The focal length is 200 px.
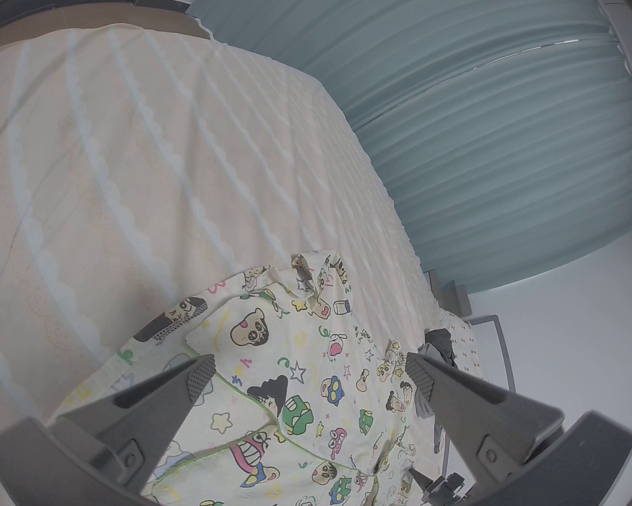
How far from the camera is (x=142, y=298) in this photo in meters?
0.128

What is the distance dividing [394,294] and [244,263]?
52.2cm

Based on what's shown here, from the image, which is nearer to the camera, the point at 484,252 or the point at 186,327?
the point at 186,327

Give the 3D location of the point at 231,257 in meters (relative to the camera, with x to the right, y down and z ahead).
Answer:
(-0.092, 0.005, 0.211)

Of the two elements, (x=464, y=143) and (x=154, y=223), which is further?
(x=464, y=143)

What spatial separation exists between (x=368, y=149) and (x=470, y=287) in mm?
1513

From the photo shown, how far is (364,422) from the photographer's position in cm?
29.3

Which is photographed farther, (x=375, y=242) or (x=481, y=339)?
(x=481, y=339)

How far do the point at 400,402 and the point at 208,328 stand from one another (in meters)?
0.482

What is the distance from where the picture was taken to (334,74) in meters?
0.974

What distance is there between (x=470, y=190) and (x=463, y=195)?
0.060 meters

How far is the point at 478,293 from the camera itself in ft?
5.034

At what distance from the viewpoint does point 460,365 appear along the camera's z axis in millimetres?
980

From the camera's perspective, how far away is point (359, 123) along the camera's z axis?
1.116 m

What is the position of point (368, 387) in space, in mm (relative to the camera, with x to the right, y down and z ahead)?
(103, 258, 340)

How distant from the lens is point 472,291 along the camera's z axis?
1.596 m

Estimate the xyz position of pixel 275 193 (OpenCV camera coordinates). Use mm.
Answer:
(-63, -93, 306)

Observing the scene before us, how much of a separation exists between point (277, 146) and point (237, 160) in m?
0.119

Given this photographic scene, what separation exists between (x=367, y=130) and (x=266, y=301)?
1.280 metres

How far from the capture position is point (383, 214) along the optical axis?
32.91 inches

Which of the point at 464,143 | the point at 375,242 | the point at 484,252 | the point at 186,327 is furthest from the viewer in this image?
the point at 484,252

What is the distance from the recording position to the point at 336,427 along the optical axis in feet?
0.795

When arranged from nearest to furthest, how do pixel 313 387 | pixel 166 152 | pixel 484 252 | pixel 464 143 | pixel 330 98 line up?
pixel 166 152 → pixel 313 387 → pixel 330 98 → pixel 464 143 → pixel 484 252
